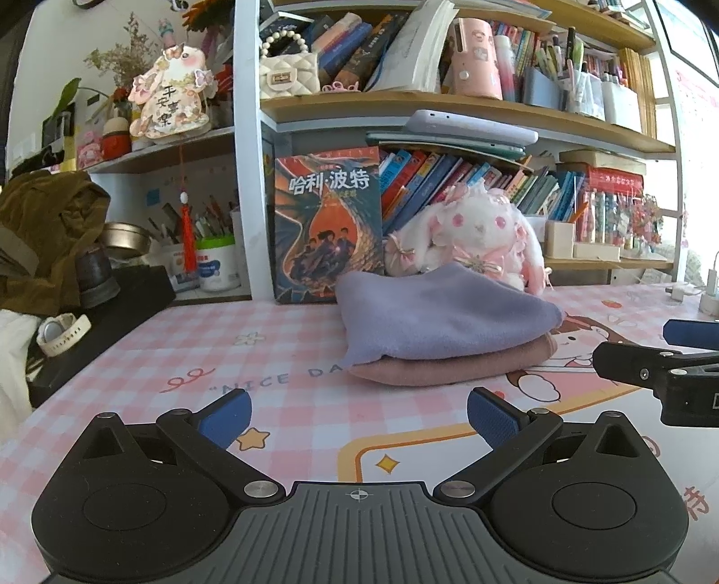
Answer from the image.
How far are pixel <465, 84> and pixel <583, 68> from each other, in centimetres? 26.2
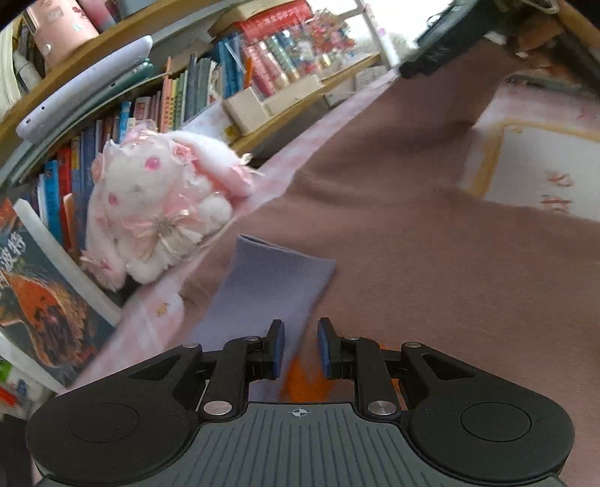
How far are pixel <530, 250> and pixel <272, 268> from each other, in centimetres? 17.9
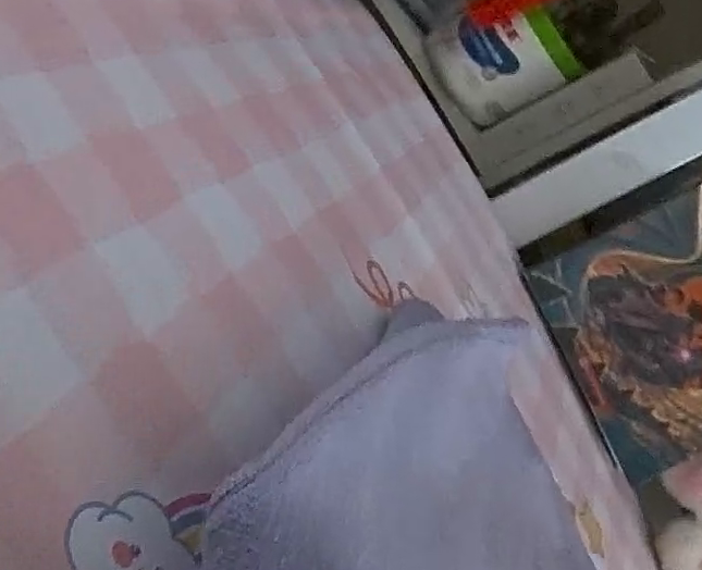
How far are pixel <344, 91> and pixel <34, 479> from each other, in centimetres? 30.3
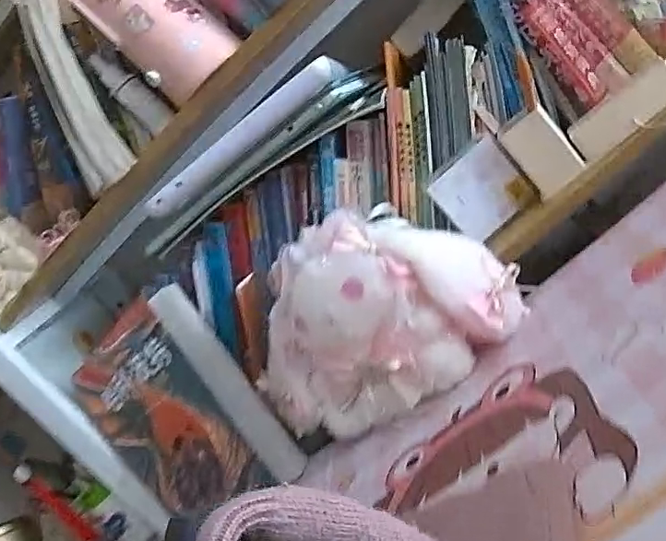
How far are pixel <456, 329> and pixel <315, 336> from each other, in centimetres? 11.7
